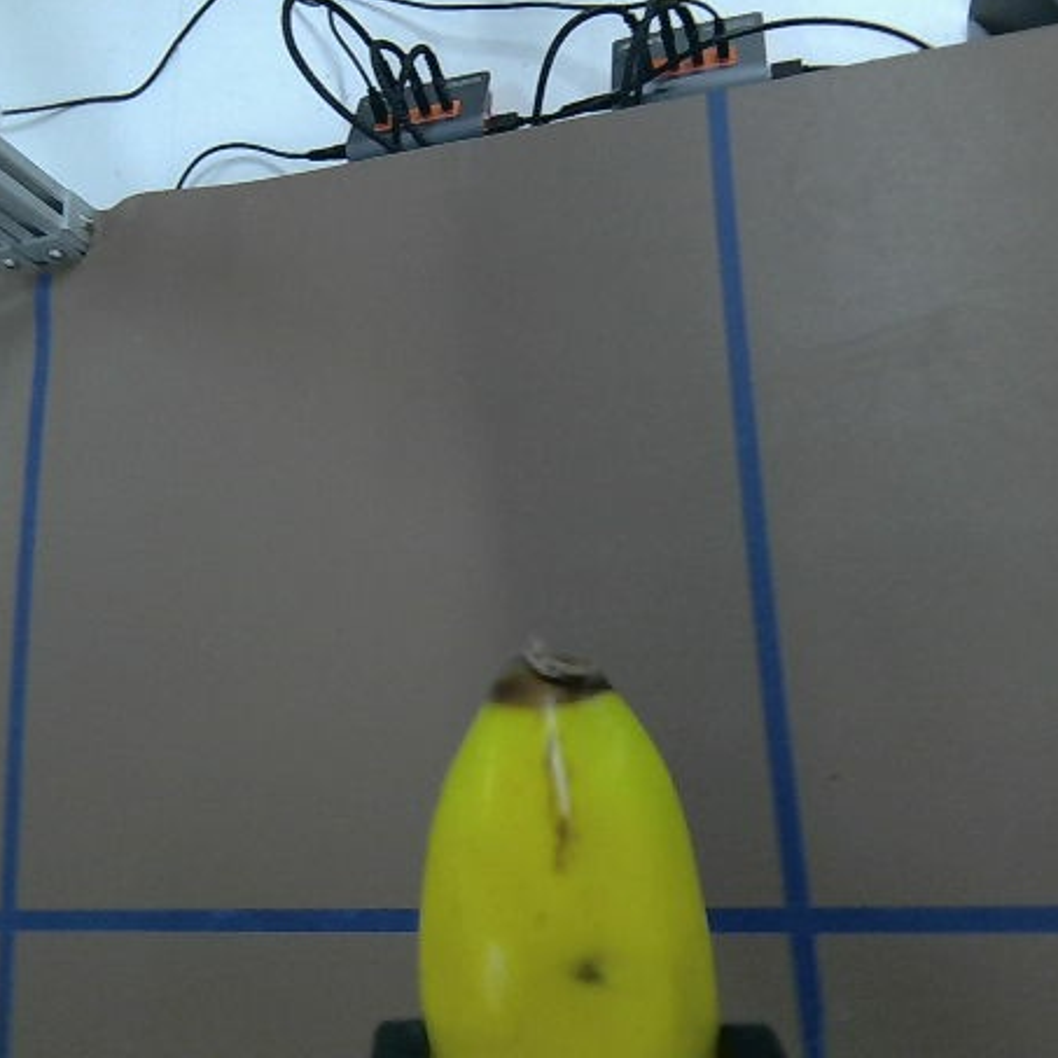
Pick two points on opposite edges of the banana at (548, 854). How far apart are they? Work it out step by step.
Physical size ≈ 3.5 cm
Endpoints: (428, 854), (692, 854)
Size in pixels = 692 − 428 = 264 px
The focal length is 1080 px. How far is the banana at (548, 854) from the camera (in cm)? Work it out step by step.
Depth = focal length × physical size ÷ size in pixels = 1080 × 3.5 ÷ 264 = 14.3 cm
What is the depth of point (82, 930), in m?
0.538
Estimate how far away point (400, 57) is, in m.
0.677
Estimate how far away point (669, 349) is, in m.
0.522
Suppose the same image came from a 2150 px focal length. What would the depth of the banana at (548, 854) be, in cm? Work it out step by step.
Depth = focal length × physical size ÷ size in pixels = 2150 × 3.5 ÷ 264 = 28.5 cm
